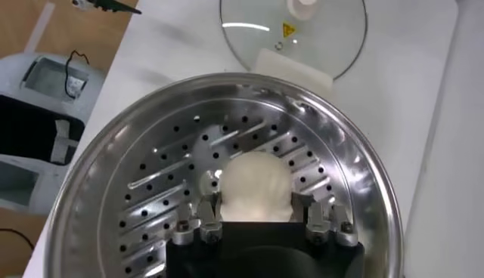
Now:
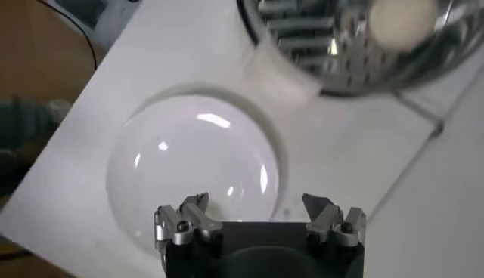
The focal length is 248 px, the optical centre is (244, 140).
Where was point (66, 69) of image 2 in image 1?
[12, 240]
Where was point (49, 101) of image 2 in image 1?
out of view
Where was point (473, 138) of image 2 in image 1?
[439, 245]
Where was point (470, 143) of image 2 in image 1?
[438, 250]
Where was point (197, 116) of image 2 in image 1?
out of view
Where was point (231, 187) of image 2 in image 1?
out of view
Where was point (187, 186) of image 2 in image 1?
out of view
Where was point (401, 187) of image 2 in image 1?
out of view
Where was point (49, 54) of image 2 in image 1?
out of view
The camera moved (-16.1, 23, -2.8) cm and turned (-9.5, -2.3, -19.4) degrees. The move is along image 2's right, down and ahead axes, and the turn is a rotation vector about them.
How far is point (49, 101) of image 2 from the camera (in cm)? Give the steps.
Match in image 1: out of view, so can't triangulate
Depth by eye ≈ 113.1 cm
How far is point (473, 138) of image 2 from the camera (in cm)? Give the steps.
Match in image 1: (439, 245)
Lens distortion: small
Without the rotation = (439, 245) rotated by (9.5, 2.3, 19.4) degrees = (402, 259)
Shift in y = 259 − 138 = 121 px
Pixels from centre = 259 − 140 = 119 px
Depth = (focal length × move down − pixels from centre × move ahead) ÷ shift = (248 × 23 − 119 × (-2.8)) ÷ 121 = (5704 − (-333.2)) ÷ 121 = 6037.2 ÷ 121 = 49.9 cm
